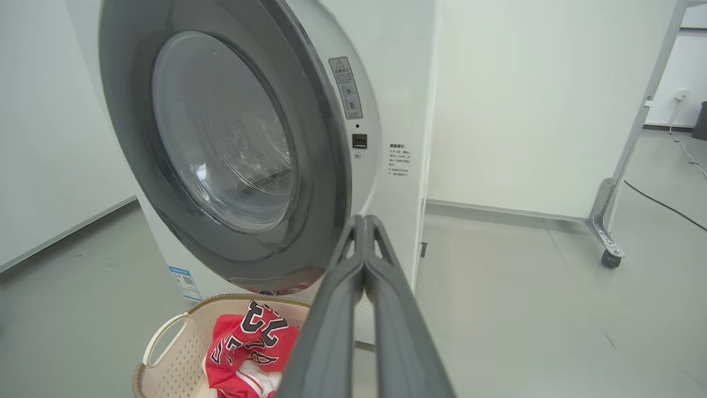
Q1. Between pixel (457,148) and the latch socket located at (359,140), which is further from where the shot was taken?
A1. Pixel (457,148) is further.

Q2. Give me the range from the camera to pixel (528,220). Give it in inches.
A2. About 39.4 inches.

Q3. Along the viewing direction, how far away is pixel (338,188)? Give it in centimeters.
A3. I'd estimate 28.9 centimeters.

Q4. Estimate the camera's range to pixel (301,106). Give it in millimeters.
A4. Close to 274 millimeters.

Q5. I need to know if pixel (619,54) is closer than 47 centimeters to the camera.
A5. No

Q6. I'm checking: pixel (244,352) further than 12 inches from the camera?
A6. Yes

